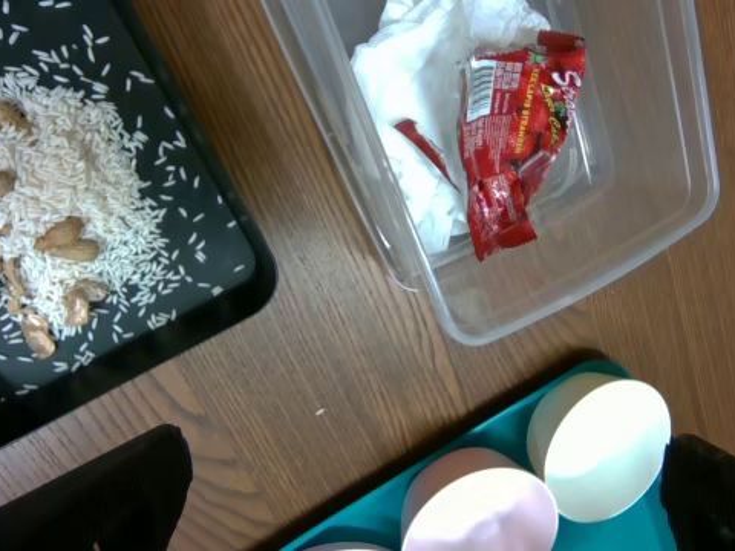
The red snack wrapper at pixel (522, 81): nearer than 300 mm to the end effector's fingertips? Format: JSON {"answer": true}
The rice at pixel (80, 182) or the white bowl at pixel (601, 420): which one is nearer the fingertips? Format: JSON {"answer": "rice"}
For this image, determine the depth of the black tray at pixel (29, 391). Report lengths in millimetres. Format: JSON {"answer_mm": 275}
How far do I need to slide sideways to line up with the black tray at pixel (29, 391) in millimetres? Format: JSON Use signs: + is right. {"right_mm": -222}
